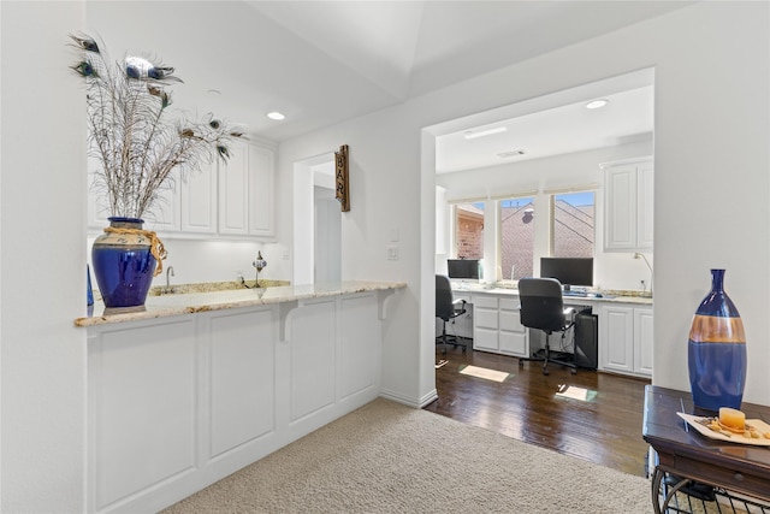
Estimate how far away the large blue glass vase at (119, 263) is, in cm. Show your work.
Edge pixels: (124, 217), (124, 309)
Actual span: about 39.3 cm
Span in the image = 309 - 217 = 92 px
Focal length: about 350 px
Depth = focal length * actual span / span in the image = 350 * 39.3 / 92 = 149.5 cm
